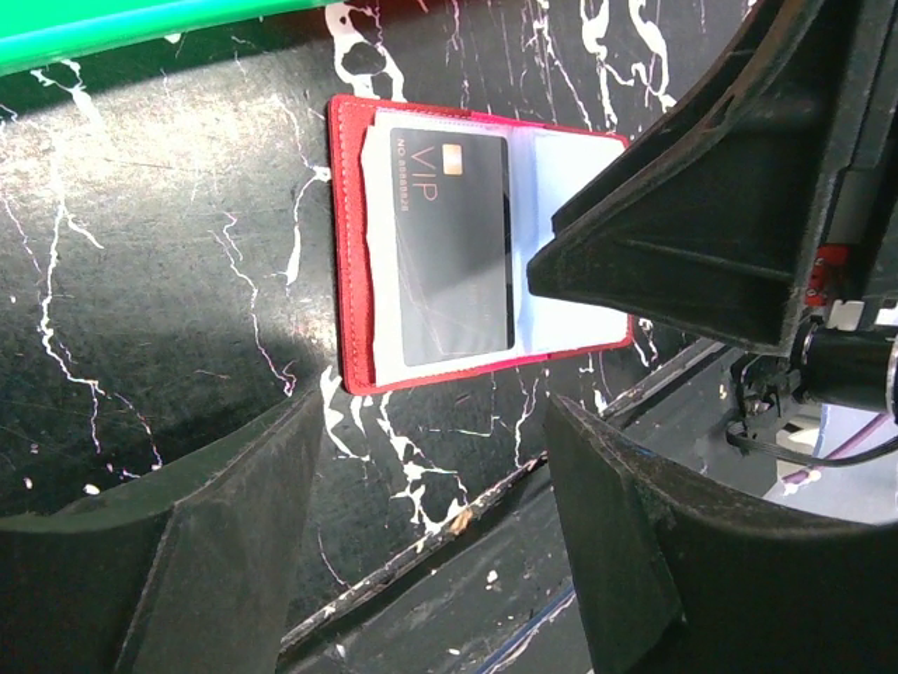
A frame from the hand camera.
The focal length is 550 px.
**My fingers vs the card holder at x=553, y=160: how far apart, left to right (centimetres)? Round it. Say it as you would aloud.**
Five centimetres right.

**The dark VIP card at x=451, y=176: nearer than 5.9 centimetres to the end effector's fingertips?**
No.

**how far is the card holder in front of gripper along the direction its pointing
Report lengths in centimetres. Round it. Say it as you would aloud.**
Thirteen centimetres.

